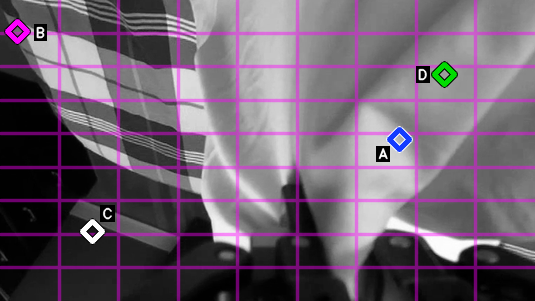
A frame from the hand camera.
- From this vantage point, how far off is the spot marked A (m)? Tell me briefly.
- 0.15 m, roughly.
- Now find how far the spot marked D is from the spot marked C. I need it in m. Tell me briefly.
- About 2.86 m apart.
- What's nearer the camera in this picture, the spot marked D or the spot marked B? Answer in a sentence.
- The spot marked D is closer to the camera.
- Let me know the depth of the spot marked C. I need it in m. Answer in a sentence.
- It's roughly 2.78 m from the lens.
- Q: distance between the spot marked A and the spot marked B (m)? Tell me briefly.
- Straight line: 0.96 m.
